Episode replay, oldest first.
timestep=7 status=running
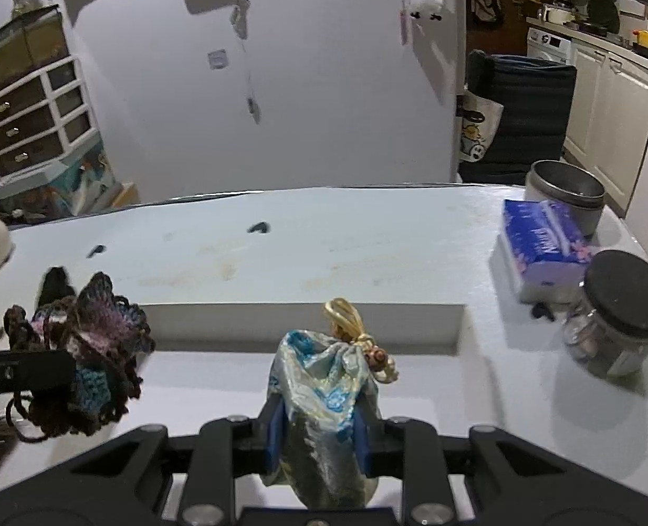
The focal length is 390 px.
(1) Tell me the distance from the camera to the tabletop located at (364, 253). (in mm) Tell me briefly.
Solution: Maybe 444 millimetres.
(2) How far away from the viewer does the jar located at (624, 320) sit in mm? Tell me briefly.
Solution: Approximately 239 millimetres.
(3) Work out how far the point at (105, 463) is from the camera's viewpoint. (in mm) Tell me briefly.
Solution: Looks like 67 millimetres.
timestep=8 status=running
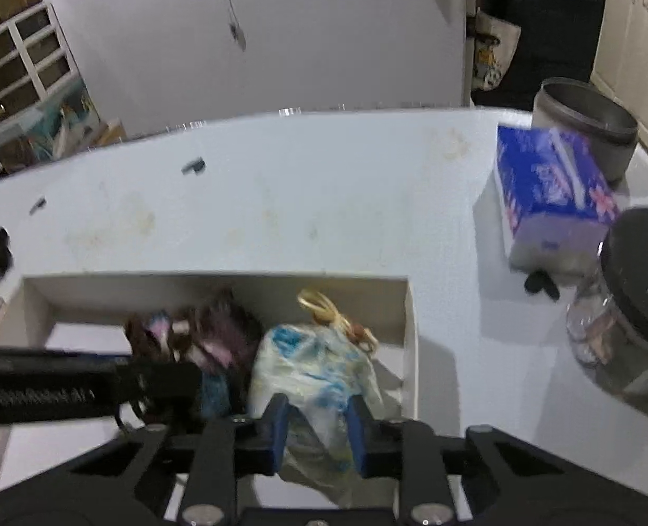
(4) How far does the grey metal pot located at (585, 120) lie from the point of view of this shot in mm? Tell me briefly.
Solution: About 271 millimetres.
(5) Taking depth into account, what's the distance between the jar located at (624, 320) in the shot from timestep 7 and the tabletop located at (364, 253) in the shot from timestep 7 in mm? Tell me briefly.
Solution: That's roughly 285 millimetres.
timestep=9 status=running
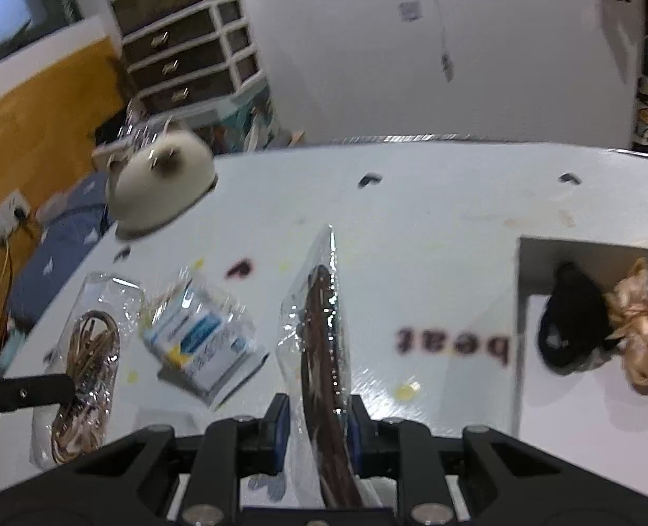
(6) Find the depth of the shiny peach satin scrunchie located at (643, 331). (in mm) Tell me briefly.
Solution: 208 millimetres from the camera.
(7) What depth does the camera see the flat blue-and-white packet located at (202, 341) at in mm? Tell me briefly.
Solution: Close to 309 millimetres.
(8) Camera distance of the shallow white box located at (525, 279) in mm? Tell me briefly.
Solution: Looks like 301 millimetres.
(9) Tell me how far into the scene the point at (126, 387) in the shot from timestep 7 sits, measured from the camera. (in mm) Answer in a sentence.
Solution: The camera is 175 millimetres from the point at (126, 387) in the shot from timestep 7.
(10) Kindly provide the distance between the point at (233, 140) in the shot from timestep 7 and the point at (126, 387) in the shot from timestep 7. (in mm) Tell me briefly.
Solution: Best guess: 1093 millimetres.
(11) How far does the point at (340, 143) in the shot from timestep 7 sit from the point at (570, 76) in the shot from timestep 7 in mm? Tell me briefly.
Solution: Close to 787 millimetres.
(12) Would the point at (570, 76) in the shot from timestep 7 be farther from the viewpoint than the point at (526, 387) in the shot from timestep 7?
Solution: Yes
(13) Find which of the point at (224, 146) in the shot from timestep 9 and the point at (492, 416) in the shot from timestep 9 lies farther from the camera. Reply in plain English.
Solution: Looks like the point at (224, 146) in the shot from timestep 9.
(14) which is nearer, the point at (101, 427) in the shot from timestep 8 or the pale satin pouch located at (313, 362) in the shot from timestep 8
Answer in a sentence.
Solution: The pale satin pouch located at (313, 362) in the shot from timestep 8 sits closer.
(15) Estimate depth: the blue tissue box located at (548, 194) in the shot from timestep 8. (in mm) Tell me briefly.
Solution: 224 millimetres from the camera.
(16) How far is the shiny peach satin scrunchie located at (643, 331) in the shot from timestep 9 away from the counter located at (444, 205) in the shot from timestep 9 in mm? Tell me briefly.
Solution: 254 millimetres or so.
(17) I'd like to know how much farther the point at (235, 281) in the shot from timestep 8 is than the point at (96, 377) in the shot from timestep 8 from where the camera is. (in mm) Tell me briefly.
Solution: 112 millimetres, approximately.
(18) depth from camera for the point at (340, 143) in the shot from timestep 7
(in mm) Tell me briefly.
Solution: The depth is 1144 millimetres.
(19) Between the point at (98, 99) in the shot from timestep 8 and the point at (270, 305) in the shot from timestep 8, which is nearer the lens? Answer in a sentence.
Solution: The nearer one is the point at (270, 305) in the shot from timestep 8.
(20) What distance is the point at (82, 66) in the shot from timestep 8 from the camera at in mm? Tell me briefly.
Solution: Roughly 965 millimetres.
